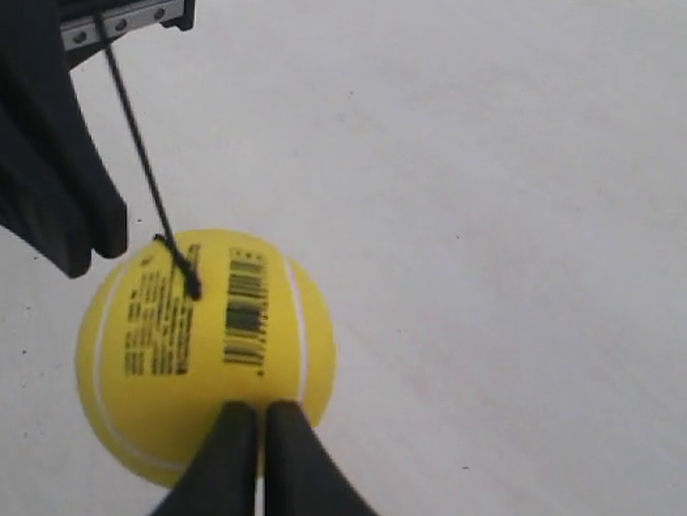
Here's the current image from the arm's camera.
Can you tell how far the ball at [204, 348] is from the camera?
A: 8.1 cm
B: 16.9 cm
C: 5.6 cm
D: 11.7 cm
D
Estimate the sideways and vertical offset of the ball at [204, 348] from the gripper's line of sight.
1.1 cm left; 1.8 cm up
